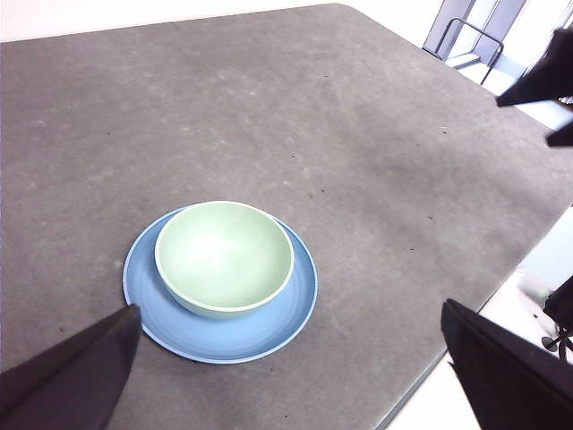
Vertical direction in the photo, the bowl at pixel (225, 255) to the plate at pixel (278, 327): down.
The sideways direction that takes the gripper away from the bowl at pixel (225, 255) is right.
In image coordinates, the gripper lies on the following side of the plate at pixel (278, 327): right.
